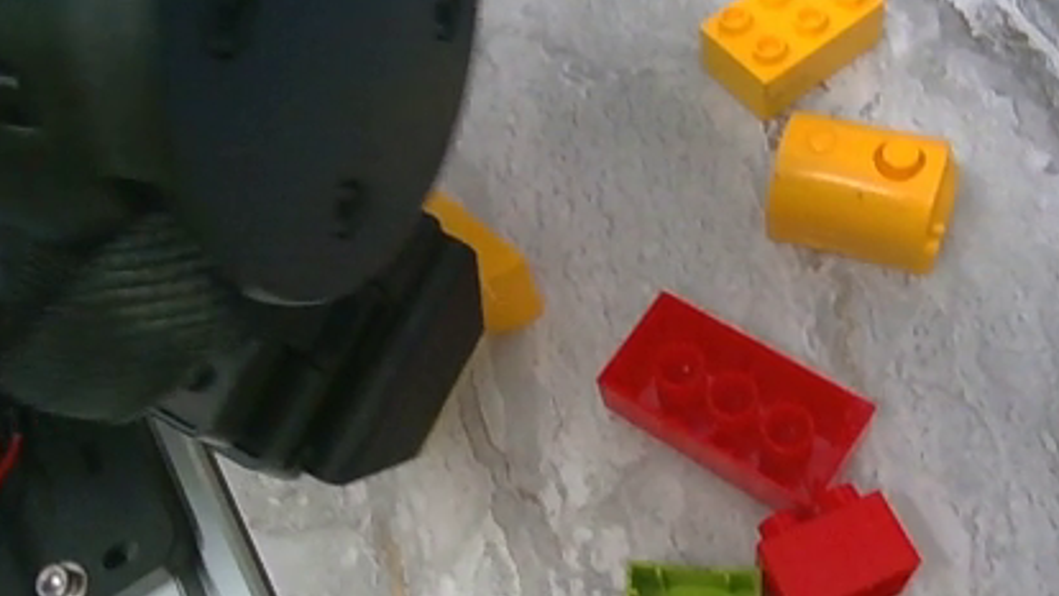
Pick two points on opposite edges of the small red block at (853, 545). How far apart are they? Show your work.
Actual size ≈ 3.3 cm
Edge pixels: (766, 586), (901, 524)
Apparent size = √((901 - 766)² + (586 - 524)²) = 149 px
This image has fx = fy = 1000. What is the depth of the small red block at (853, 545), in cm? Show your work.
Depth = focal length × actual size / apparent size = 1000 × 3.3 / 149 = 22.1 cm
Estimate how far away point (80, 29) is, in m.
0.07
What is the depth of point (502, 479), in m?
0.28
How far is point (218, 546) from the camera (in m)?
0.28
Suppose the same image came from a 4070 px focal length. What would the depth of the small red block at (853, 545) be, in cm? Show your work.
Depth = focal length × actual size / apparent size = 4070 × 3.3 / 149 = 90.1 cm
